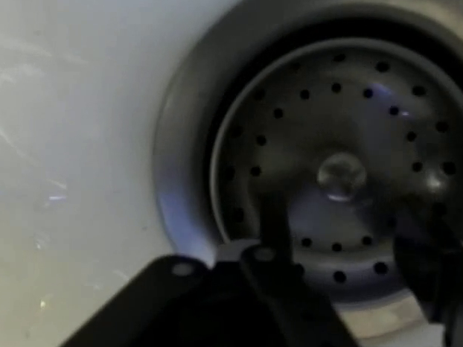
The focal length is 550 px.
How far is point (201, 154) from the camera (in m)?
0.155
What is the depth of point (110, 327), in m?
0.100
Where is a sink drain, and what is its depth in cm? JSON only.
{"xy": [183, 143], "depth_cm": 15.4}
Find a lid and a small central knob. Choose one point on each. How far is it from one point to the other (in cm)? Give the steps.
Lid: pixel (333, 121), depth ~ 15.2 cm
Small central knob: pixel (342, 176), depth ~ 15.7 cm
Offset in the image plane ~ 1.6 cm
Depth offset = 15.7 - 15.2 = 0.5 cm
Distance = sqrt(offset in the image plane**2 + depth offset**2) = sqrt(1.6**2 + 0.5**2) = 1.7 cm
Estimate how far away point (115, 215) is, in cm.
16.0
